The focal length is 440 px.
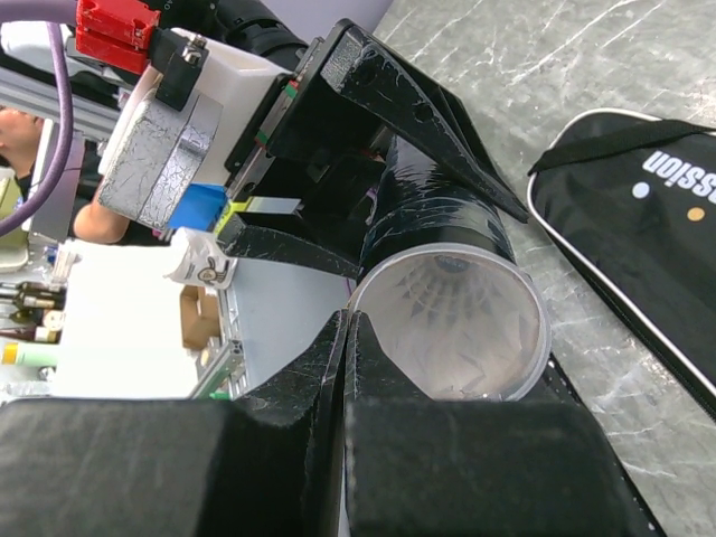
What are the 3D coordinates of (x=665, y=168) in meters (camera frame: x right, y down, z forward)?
(0.200, -0.066, 0.292)

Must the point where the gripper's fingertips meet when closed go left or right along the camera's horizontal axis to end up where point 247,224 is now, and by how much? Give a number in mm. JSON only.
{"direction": "left", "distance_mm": 47}

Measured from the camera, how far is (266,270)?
2.606 ft

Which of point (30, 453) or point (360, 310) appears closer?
point (30, 453)

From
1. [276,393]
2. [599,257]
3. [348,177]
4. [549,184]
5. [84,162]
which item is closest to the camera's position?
[276,393]

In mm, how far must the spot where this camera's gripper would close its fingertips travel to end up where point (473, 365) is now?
47

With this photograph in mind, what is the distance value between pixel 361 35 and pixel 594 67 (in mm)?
312

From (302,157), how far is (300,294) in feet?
1.629

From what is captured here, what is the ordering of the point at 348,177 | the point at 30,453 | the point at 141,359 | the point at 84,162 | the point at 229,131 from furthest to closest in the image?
the point at 141,359 > the point at 84,162 > the point at 348,177 > the point at 229,131 > the point at 30,453

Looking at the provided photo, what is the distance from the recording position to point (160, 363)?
7.978 ft

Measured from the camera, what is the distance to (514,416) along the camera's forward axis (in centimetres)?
3.3

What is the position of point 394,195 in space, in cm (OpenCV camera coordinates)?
(1.3, -3.3, 20.2)

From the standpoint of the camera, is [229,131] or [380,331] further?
[229,131]

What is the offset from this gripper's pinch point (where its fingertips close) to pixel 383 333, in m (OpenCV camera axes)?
(0.011, 0.005, 0.006)

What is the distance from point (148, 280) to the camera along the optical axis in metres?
2.649

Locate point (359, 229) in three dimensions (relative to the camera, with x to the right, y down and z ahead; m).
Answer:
(-0.004, -0.021, 0.259)

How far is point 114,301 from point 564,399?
8.691 feet

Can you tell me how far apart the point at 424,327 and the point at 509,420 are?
4.96 inches

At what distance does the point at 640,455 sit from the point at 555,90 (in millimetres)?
313

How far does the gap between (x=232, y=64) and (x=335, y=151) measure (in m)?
0.068

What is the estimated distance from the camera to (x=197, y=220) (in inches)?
39.84

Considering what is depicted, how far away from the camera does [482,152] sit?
0.754ft

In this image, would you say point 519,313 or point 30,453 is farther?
point 519,313

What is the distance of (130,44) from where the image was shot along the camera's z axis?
4.98 inches

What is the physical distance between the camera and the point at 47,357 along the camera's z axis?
216.2 cm

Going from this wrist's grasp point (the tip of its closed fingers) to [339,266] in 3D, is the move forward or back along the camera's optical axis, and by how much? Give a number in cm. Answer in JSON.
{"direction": "forward", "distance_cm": 8.1}

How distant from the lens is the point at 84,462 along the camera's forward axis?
0.031 m
